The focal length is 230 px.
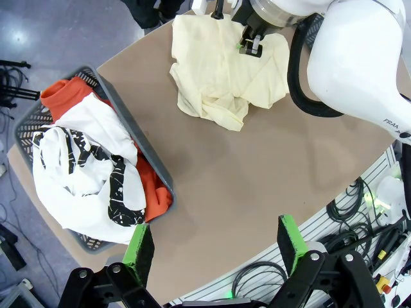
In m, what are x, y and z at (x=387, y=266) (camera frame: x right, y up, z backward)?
(0.840, -0.510, -0.730)

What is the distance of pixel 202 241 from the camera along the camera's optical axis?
21.24 inches

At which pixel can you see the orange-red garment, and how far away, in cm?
(157, 193), 37.8 cm

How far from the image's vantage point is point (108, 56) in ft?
4.139

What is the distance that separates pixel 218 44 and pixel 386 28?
1.078 ft

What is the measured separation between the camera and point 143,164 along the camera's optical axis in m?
0.412

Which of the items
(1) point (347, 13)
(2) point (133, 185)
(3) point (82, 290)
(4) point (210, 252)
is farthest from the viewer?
(4) point (210, 252)

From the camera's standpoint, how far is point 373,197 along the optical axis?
72.1 cm

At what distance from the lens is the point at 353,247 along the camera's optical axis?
712 mm

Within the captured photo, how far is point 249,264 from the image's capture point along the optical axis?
72.0 cm

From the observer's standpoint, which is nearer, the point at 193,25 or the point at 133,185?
the point at 133,185

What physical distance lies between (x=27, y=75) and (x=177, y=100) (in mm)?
1445

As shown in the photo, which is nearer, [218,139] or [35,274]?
[218,139]

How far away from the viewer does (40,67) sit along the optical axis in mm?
1222

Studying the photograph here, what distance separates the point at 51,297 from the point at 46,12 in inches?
91.24

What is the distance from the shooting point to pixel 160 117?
19.34 inches

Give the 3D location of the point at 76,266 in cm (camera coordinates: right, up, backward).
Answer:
(-96.5, -84.0, -142.6)

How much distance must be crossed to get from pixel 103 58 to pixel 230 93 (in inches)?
44.97
